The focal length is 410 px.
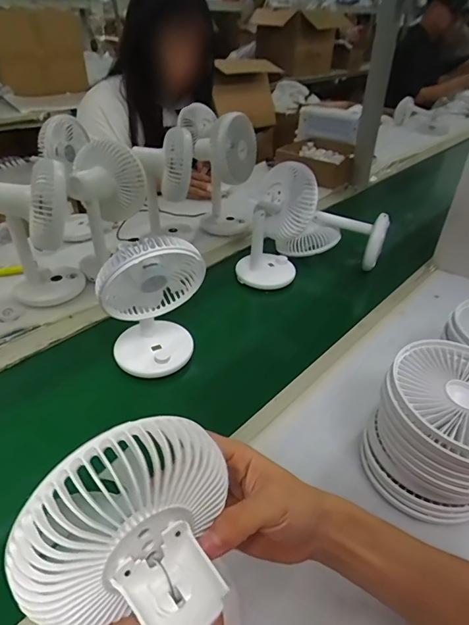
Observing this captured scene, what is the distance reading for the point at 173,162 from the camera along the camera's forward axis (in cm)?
74.8

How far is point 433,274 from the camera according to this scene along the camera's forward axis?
0.79 m

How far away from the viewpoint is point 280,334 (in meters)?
0.83

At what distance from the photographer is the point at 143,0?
36.74 inches

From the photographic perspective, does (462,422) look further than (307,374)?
No

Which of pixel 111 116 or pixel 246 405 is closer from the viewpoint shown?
pixel 246 405

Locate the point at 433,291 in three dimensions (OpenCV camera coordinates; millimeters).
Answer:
(356, -38, 733)

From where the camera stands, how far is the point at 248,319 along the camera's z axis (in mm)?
799

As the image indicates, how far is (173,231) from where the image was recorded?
857 mm

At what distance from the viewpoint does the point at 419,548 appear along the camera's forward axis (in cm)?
30.7

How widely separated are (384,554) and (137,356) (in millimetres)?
387

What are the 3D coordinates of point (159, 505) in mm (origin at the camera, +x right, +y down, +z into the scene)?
(-41, 106, 225)

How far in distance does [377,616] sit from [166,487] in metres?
0.24

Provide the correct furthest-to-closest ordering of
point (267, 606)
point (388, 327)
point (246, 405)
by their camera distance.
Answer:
point (246, 405) > point (388, 327) > point (267, 606)

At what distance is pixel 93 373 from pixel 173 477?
0.38 meters

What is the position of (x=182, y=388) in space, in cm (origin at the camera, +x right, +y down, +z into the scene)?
(-7.7, 11.3, 60.8)

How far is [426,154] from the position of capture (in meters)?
1.41

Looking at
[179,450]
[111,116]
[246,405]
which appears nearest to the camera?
[179,450]

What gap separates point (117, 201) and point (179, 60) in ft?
1.84

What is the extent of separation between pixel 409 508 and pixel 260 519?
0.21m

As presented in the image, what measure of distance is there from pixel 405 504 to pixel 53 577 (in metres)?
0.33

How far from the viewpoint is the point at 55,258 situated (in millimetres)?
828

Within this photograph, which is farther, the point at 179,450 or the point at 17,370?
the point at 17,370
